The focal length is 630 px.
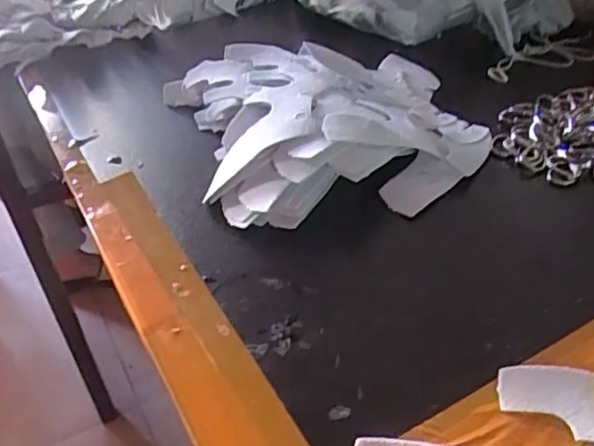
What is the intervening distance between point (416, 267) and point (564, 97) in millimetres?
248

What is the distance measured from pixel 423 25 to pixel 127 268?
39.5 cm

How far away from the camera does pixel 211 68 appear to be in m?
0.572

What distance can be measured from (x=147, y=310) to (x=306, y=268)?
9.9cm

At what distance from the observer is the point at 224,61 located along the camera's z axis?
1.851 feet

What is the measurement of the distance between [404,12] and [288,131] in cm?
26.1

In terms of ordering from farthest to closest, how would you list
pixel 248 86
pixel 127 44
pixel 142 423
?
pixel 142 423, pixel 127 44, pixel 248 86

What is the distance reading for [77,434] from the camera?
1.178 metres

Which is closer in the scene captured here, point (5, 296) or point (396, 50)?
point (396, 50)

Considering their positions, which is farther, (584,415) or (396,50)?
(396,50)

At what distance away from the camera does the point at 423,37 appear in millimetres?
635

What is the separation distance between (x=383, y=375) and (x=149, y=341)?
0.434ft

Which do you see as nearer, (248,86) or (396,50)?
(248,86)

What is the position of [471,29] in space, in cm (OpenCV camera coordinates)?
(17.8, -19.7, 64.1)

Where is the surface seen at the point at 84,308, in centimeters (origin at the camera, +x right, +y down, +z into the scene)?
(-48.5, 19.4, 143.4)

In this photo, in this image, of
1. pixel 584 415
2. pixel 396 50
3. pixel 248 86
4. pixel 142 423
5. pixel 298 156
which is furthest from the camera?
pixel 142 423

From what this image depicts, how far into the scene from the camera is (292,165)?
1.374 ft

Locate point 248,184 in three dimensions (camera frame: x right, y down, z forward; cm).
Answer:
(-3.4, -2.7, 43.7)

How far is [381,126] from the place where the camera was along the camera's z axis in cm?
46.2

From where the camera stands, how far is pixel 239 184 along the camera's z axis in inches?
17.32

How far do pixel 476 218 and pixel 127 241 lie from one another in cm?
23.6

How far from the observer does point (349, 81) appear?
0.557 meters

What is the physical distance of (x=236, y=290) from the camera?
1.240 ft
